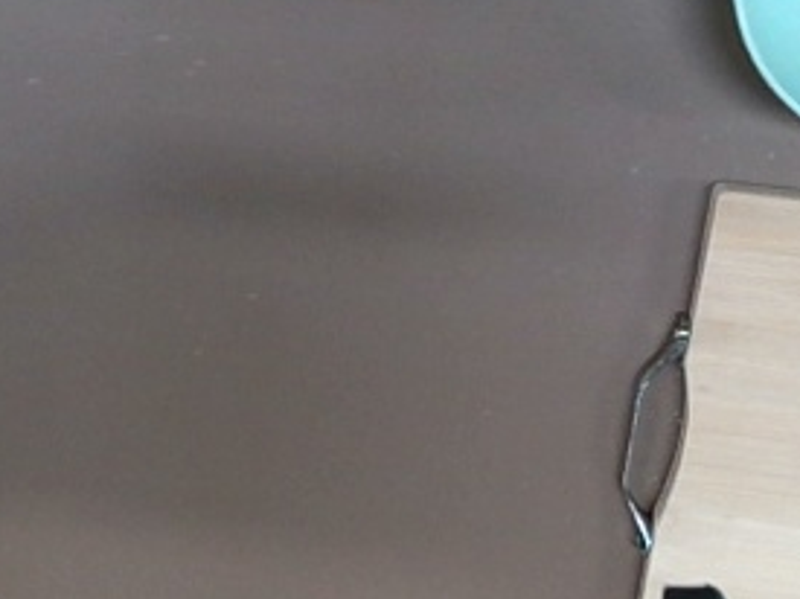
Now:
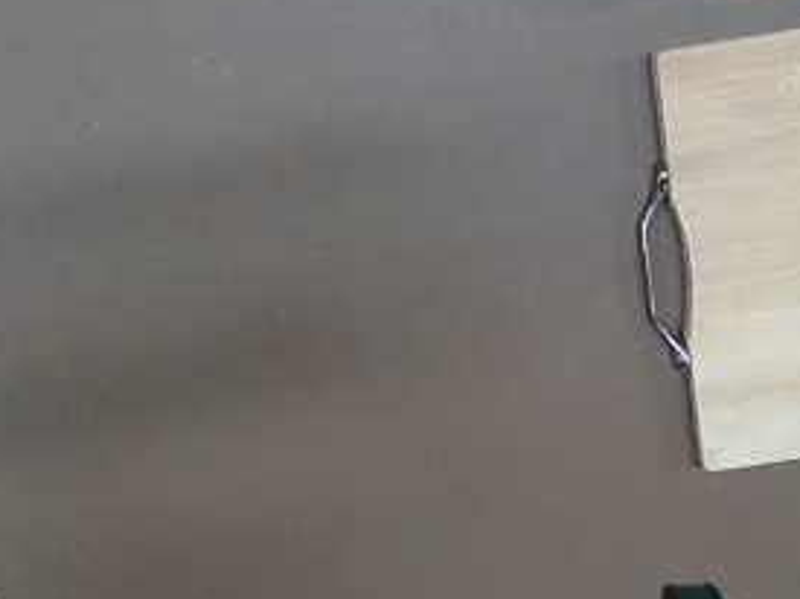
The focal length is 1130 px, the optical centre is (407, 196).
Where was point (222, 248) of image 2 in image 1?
[146, 261]
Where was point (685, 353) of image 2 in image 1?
[648, 534]
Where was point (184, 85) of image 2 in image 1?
[144, 64]
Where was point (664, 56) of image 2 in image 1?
[728, 197]
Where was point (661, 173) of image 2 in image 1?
[682, 329]
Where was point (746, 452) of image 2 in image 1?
out of view
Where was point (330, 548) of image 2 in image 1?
out of view
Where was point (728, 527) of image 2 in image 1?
out of view
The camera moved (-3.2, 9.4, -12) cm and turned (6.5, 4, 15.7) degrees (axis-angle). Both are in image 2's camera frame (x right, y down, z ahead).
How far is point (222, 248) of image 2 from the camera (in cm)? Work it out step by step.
Match in image 1: (146, 261)
Lens distortion: small
Without the rotation = (146, 261) rotated by (-6.5, -4, -15.7) degrees = (104, 474)
Disparity in y = 474 - 248 = 226 px
Pixels from centre = 474 - 196 = 278 px
Depth = (focal length * move down - pixels from centre * move ahead) / disparity = (1130 * 9.4 - 278 * (-12)) / 226 = (10622 - (-3336)) / 226 = 13958 / 226 = 61.8 cm
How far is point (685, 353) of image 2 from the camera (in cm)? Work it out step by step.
Match in image 1: (648, 534)
Lens distortion: small
Without the rotation = (648, 534) rotated by (-6.5, -4, -15.7) degrees = (676, 601)
Disparity in y = 601 - 353 = 248 px
Pixels from centre = 601 - 196 = 405 px
Depth = (focal length * move down - pixels from centre * move ahead) / disparity = (1130 * 9.4 - 405 * (-12)) / 248 = (10622 - (-4860)) / 248 = 15482 / 248 = 62.4 cm
